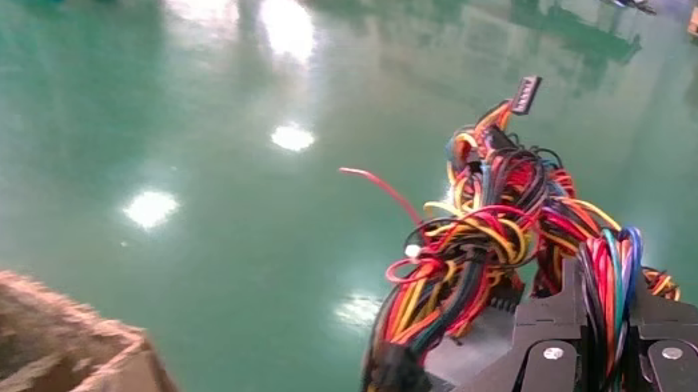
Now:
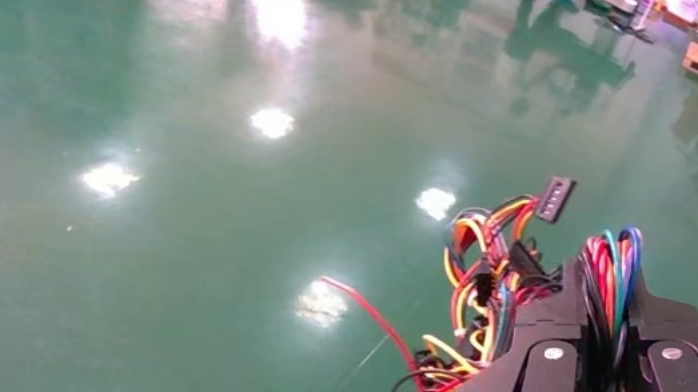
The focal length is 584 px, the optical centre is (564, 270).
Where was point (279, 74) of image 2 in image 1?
[295, 84]
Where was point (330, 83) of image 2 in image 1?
[343, 88]
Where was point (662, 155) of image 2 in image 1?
[676, 123]
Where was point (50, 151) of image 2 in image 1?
[96, 178]
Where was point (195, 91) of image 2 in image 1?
[219, 109]
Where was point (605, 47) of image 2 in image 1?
[609, 23]
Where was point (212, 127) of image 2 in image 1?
[239, 140]
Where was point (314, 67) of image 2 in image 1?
[327, 74]
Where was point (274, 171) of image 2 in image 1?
[300, 175]
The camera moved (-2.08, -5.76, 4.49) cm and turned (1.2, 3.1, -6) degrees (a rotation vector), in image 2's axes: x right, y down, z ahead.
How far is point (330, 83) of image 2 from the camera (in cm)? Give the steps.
In image 1: (343, 88)
Lens distortion: small
With the camera's turn undone = (343, 88) rotated by (-1.2, -3.1, 6) degrees = (328, 74)
Parallax in y = 74 - 83 = -9 px, too small to triangulate
Estimated depth ≈ 244.8 cm
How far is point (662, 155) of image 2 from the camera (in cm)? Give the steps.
In image 1: (676, 123)
Lens distortion: small
With the camera's turn undone = (676, 123) rotated by (-1.2, -3.1, 6) degrees = (657, 148)
Parallax in y = 148 - 155 = -7 px, too small to triangulate
Estimated depth ≈ 345.4 cm
